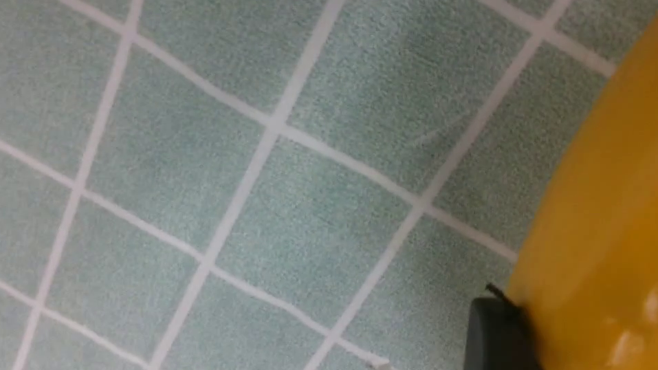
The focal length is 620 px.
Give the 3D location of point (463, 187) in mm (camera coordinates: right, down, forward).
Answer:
(30, 1, 136)

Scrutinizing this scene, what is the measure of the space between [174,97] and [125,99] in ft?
0.044

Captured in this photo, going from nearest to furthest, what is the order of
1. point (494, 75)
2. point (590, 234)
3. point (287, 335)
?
point (590, 234), point (494, 75), point (287, 335)

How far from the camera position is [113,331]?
186mm

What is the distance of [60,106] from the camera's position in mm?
157

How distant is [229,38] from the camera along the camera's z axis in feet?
0.450

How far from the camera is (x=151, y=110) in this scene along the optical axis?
0.151 m

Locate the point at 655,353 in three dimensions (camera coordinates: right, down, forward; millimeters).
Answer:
(44, 23, 83)

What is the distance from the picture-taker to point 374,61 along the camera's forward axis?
0.131 m

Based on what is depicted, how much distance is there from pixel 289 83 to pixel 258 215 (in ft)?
0.116

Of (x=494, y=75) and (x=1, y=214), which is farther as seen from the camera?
(x=1, y=214)

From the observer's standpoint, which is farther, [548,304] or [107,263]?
[107,263]

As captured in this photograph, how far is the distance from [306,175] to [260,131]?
15 mm

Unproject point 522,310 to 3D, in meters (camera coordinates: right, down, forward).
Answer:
(0.031, 0.020, 0.099)

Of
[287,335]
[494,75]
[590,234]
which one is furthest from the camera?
[287,335]

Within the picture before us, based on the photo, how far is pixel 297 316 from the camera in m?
0.164

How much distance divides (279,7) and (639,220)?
8.4 centimetres

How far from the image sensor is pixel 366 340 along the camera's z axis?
6.33 inches

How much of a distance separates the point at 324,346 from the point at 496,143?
0.239 ft

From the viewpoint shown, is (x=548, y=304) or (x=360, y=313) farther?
(x=360, y=313)

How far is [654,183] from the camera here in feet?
0.252

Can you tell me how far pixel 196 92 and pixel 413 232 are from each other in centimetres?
6.0

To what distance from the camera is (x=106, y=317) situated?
0.184 metres
